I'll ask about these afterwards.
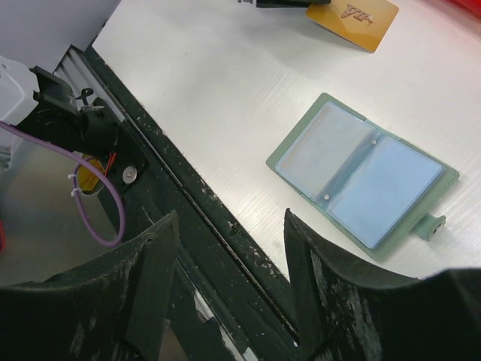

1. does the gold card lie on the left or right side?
right
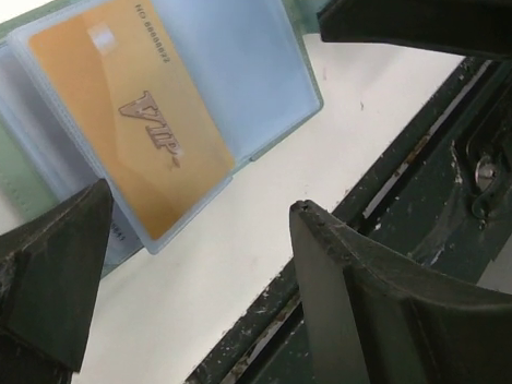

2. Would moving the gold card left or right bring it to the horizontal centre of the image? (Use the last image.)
right
